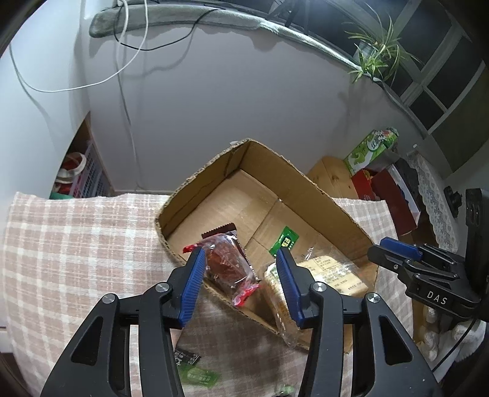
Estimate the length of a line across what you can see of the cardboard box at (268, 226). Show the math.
Real size: about 14.4 cm
Opposite edges: (263, 267), (278, 154)
Size in pixels = sqrt((278 - 263)^2 + (267 - 154)^2) = 114 px
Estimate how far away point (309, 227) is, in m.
0.271
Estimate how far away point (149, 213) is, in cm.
21.2
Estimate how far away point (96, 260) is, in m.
0.163
